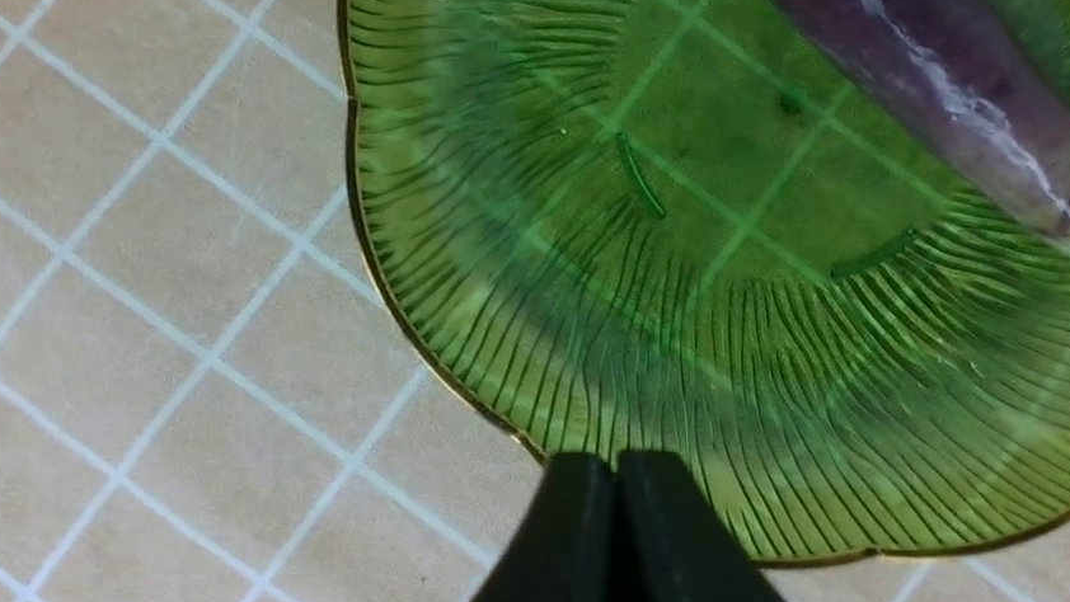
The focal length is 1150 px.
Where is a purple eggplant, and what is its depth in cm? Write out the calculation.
Location: (919, 41)
Opposite edges: (887, 109), (1001, 18)
Size in pixels = sqrt((1001 - 887)^2 + (109 - 18)^2) = 146 px
True size: about 3.6 cm
Distance = focal length * true size / size in pixels = 1150 * 3.6 / 146 = 28.4 cm
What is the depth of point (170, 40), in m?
0.320
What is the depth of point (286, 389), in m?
0.315
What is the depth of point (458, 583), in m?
0.315
